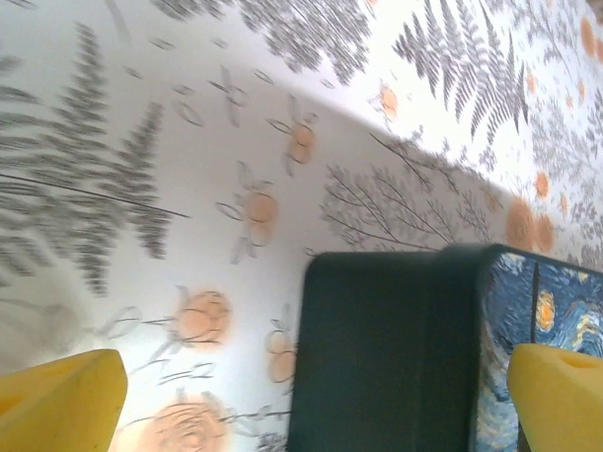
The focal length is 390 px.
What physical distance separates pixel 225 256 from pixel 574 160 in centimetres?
35.4

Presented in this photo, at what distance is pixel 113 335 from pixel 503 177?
0.252 meters

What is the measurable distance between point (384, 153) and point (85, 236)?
13.4 centimetres

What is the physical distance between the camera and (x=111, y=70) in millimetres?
116

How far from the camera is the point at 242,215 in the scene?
140mm

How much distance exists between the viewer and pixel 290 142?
0.154 m

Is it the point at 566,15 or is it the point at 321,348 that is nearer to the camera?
the point at 321,348

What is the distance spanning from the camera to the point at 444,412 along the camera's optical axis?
0.093m

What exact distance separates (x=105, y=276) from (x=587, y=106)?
0.454 metres

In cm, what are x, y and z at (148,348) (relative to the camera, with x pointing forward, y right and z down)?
(11.8, -4.7, 3.8)

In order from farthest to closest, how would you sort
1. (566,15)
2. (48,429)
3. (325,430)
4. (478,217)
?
(566,15), (478,217), (325,430), (48,429)

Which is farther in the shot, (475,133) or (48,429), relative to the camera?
(475,133)

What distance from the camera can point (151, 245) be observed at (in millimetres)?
120

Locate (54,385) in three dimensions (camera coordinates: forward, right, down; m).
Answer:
(0.073, -0.047, 0.030)

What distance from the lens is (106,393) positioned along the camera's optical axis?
0.288 feet

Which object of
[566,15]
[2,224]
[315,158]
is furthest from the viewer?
[566,15]

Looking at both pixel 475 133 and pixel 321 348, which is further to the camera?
pixel 475 133

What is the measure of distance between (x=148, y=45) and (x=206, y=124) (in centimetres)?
3.0

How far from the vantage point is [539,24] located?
1.028 feet

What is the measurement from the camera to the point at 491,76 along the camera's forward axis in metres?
0.259

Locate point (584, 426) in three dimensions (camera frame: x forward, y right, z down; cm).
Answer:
(6.8, 5.1, 3.6)

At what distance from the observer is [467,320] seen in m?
0.093

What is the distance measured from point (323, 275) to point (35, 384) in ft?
0.305
